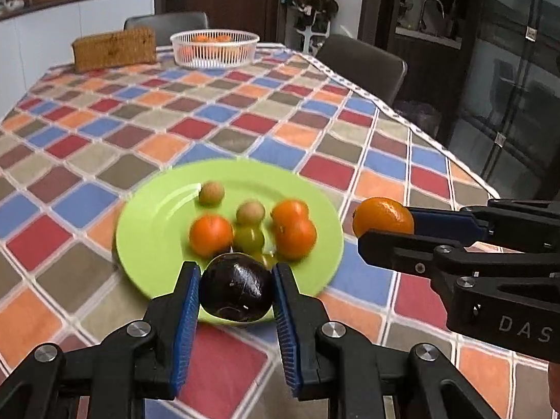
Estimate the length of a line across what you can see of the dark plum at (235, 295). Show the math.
Physical size ~ 2.6 cm
Edges: (231, 321), (242, 252)
Size in pixels = sqrt((242 - 231)**2 + (321 - 252)**2) = 70 px
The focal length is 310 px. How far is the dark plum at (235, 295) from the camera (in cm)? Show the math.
Distance = focal length * physical size / size in pixels = 310 * 2.6 / 70 = 11.5 cm
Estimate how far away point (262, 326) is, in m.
0.232
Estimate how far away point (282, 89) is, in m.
0.676
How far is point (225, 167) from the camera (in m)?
0.378
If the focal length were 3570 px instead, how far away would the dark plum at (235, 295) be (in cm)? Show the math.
Distance = focal length * physical size / size in pixels = 3570 * 2.6 / 70 = 132.6 cm
